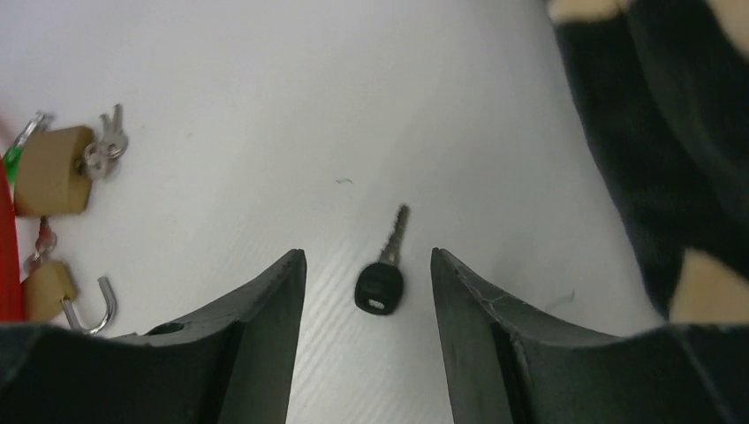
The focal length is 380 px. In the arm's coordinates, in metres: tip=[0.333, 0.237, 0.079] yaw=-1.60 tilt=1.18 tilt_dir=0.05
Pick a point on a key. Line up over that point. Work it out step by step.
Key: at (382, 281)
Spot straight below the gripper: (392, 276)
Offset right in the picture ≈ -0.005 m
Offset up in the picture ≈ -0.003 m
Picture right, in the arm's axes = (cos(yaw), sin(yaw)) = (cos(-1.60), sin(-1.60)) = (-0.029, -1.000)
Picture up, in the arm's axes = (-sin(yaw), cos(yaw)) = (1.000, -0.029)
Move = offset right · picture right + offset up · picture up = -0.005 · (-0.029, -1.000) + (-0.003) · (1.000, -0.029) = (-0.003, 0.005) m
New position = tip + move = (0.333, 0.237) + (-0.003, 0.005) = (0.330, 0.242) m
Distance to move = √((-0.003)² + 0.005²) = 0.006 m
Lined up to begin with (within 0.02 m)? 0.006 < 0.02, so yes
